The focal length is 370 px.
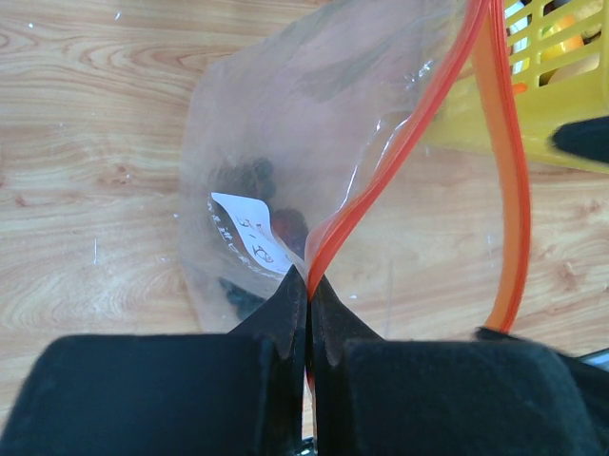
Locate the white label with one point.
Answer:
(249, 233)

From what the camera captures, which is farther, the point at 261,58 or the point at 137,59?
the point at 261,58

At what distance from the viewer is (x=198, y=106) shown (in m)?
0.333

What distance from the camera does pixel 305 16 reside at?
361 millimetres

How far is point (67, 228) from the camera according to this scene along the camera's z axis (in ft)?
0.990

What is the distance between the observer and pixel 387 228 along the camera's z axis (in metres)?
0.402

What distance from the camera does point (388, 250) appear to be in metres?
0.404

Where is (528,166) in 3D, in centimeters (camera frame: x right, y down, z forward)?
(27.9, -8.3, 47.0)

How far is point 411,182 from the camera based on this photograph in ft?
1.350

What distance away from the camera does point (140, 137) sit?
12.53 inches

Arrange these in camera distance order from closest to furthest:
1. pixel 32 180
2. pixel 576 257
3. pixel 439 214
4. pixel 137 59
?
pixel 32 180, pixel 137 59, pixel 439 214, pixel 576 257

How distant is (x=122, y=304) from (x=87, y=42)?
22.1 cm

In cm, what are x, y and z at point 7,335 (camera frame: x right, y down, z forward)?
(-24.0, 8.3, 29.0)

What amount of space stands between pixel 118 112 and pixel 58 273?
0.142 m

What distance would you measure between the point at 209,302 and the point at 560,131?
0.292 m

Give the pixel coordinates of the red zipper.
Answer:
[419,132]

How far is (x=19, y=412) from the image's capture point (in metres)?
0.031

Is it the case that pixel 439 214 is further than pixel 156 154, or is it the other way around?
pixel 439 214

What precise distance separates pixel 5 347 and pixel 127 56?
256mm
